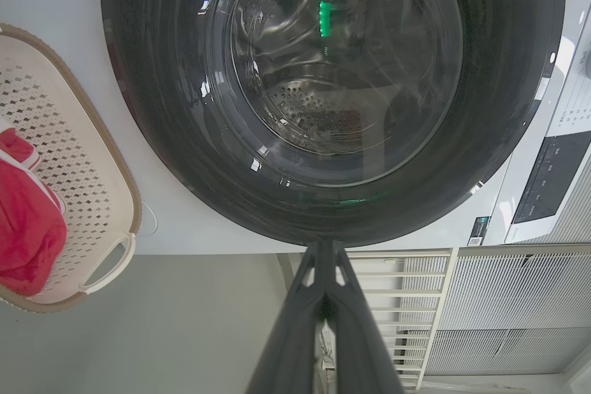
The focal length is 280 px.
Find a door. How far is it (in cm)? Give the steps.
Position in the image: (173, 116)
Opposite edges: (137, 123), (531, 123)
Apparent size = 531 − 137 = 394 px
Physical size ≈ 49.9 cm
Distance from the camera = focal length × physical size / apparent size = 280 × 49.9 / 394 = 35.5 cm
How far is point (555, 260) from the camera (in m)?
1.674
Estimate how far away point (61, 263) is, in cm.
38.9
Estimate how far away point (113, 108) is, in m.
0.390
